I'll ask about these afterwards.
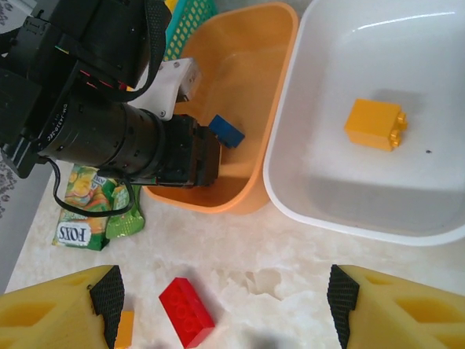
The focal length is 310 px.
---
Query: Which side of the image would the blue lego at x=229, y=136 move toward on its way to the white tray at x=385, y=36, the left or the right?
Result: right
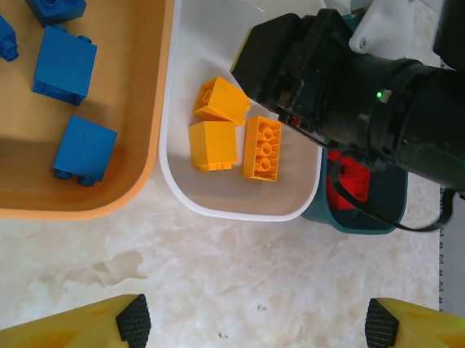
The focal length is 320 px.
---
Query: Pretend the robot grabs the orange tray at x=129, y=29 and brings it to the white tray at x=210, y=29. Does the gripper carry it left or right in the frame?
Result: right
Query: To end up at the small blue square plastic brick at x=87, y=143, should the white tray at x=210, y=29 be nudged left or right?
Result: left
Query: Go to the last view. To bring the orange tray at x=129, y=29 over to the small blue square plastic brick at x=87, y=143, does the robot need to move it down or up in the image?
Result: down
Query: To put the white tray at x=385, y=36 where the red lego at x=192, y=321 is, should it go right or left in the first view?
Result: left
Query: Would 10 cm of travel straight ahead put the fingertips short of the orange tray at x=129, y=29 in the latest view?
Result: yes
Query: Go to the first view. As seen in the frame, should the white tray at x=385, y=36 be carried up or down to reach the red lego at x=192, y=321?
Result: down
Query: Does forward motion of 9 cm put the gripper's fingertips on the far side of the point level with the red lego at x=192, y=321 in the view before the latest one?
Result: no
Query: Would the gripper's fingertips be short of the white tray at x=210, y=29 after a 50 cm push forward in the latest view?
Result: no
